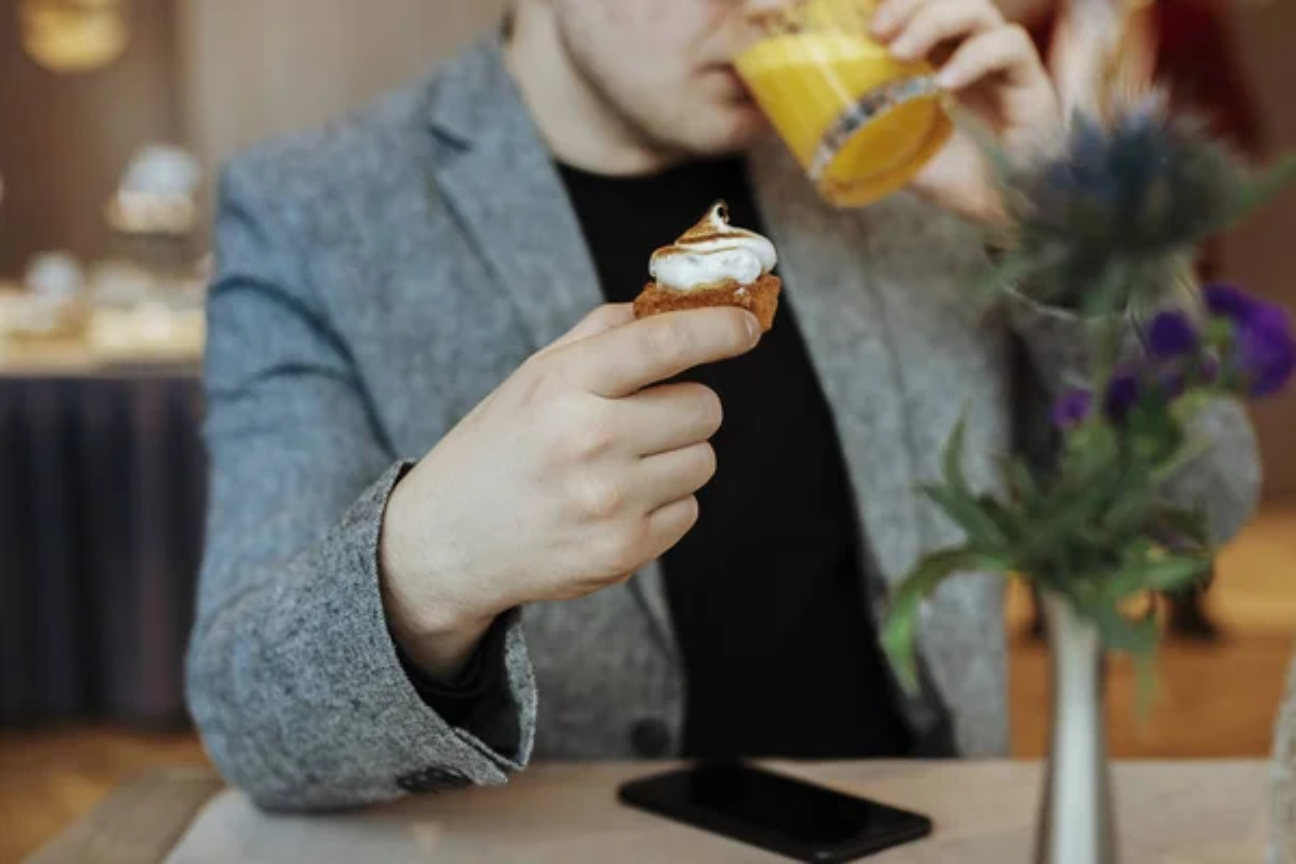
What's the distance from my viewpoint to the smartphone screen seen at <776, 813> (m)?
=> 1.03
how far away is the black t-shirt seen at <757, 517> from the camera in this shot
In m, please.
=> 1.25
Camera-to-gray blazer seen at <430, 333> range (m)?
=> 1.22
